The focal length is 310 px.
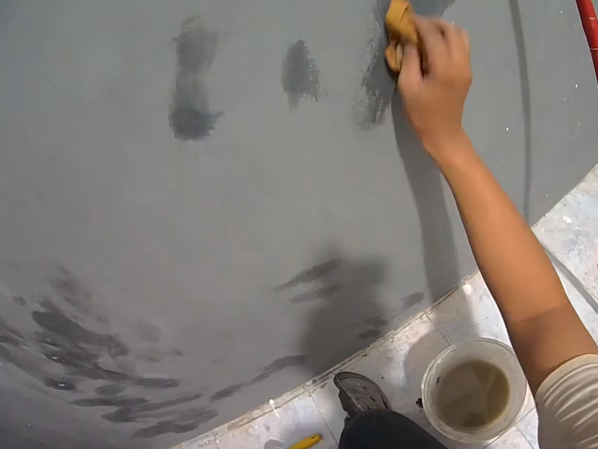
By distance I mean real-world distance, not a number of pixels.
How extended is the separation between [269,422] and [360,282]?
55.4 cm

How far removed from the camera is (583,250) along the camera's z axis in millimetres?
573

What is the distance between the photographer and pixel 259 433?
2.470 feet

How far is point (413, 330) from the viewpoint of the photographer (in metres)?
0.73

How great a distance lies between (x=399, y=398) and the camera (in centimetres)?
64.0

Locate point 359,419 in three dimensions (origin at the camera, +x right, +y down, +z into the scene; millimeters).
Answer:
(101, 383, 502)

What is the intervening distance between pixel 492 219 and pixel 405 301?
444 mm

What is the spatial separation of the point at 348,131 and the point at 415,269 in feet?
1.20

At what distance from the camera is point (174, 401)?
0.64 m

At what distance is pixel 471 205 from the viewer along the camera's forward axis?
297 mm

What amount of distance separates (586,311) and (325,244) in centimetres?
69.9

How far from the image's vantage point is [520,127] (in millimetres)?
444

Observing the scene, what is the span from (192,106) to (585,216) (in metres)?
1.01

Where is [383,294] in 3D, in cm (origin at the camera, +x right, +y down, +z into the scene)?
(17.5, 14.9, 61.9)

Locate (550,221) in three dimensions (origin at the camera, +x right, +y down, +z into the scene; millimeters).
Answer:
(734, -11, 676)

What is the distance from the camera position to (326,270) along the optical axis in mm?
510

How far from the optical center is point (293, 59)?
0.29 meters

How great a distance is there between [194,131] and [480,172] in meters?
0.32
